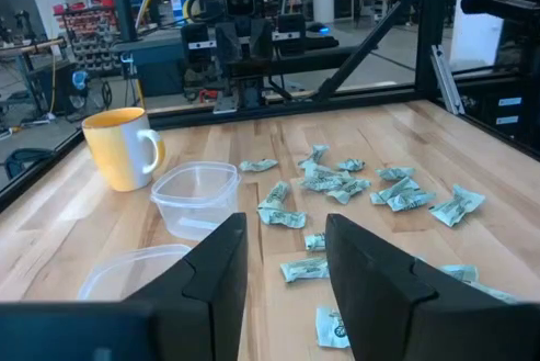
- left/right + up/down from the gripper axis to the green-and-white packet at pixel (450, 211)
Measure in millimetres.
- right by 153 millimetres, down by 81 millimetres
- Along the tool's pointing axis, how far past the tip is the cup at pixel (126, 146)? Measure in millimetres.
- 258 millimetres
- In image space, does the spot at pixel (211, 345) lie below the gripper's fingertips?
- yes
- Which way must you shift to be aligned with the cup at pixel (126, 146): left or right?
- left
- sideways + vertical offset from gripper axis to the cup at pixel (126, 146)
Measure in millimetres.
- left by 145 millimetres, down by 51 millimetres
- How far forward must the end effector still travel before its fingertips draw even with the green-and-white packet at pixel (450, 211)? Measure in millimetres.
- 170 millimetres
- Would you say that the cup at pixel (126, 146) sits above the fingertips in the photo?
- yes
